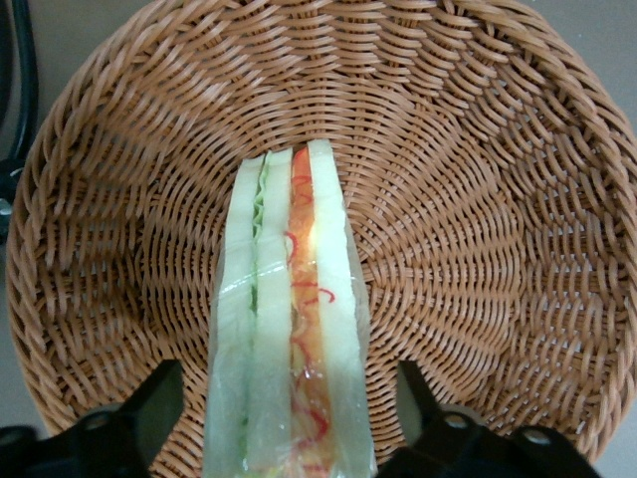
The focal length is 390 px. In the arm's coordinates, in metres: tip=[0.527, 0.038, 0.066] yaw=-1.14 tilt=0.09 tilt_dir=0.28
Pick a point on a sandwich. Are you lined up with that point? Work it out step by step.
Sandwich: at (289, 320)
Where the gripper would land: (292, 367)
Error right in the image: about 0.001 m
Error up in the image: about 0.029 m
Image right, in the arm's axes = (cos(yaw), sin(yaw)) = (cos(-1.14), sin(-1.14)) = (0.418, -0.909)
Image up, in the arm's axes = (-sin(yaw), cos(yaw)) = (0.909, 0.418)
Move = error right * image right + error up * image up = 0.001 * (0.418, -0.909) + 0.029 * (0.909, 0.418) = (0.027, 0.011) m
New position = tip + move = (0.527, 0.038) + (0.027, 0.011) = (0.554, 0.049) m
Length of the move = sqrt(0.027^2 + 0.011^2) = 0.029 m
Lined up (within 0.02 m)? 0.029 >= 0.02, so no
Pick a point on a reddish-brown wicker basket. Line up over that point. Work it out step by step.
Reddish-brown wicker basket: at (479, 199)
Where the gripper would land: (292, 367)
Error right in the image: about 0.098 m
Error up in the image: about 0.073 m
Image right, in the arm's axes = (cos(yaw), sin(yaw)) = (cos(-1.14), sin(-1.14)) = (0.418, -0.909)
Image up, in the arm's axes = (-sin(yaw), cos(yaw)) = (0.909, 0.418)
Move = error right * image right + error up * image up = 0.098 * (0.418, -0.909) + 0.073 * (0.909, 0.418) = (0.107, -0.059) m
New position = tip + move = (0.527, 0.038) + (0.107, -0.059) = (0.634, -0.021) m
Length of the move = sqrt(0.107^2 + (-0.059)^2) = 0.122 m
Lined up before the move (within 0.02 m)? 0.122 >= 0.02, so no
